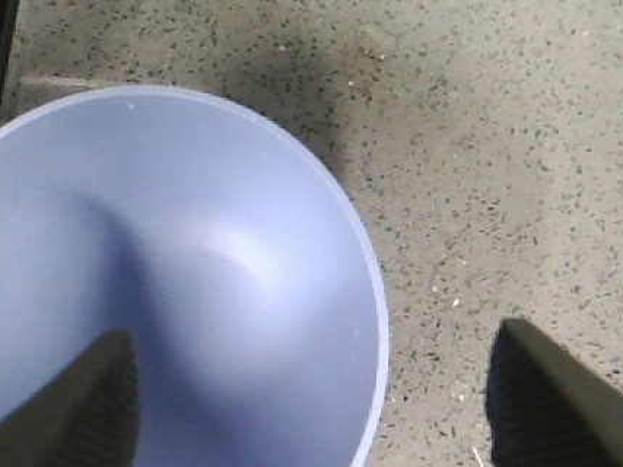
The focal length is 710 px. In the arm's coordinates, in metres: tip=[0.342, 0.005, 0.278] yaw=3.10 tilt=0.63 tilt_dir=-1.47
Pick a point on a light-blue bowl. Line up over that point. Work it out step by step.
Light-blue bowl: pixel (156, 212)
Spot straight below the gripper: (355, 375)
Gap right in the picture ≈ -0.070 m
Gap up in the picture ≈ 0.058 m
Picture right, in the arm's axes = (cos(yaw), sin(yaw)) = (cos(3.10), sin(3.10)) = (-0.999, 0.042)
Picture up, in the arm's axes = (-sin(yaw), cos(yaw)) = (-0.042, -0.999)
Move = gap right × picture right + gap up × picture up = -0.070 × (-0.999, 0.042) + 0.058 × (-0.042, -0.999) = (0.067, -0.061) m
Target = tip + move = (0.342, 0.005) + (0.067, -0.061) = (0.409, -0.056) m
Distance to move = √(0.067² + (-0.061)²) = 0.091 m
Lined up before the move (within 0.02 m)? 0.091 ≥ 0.02, so no
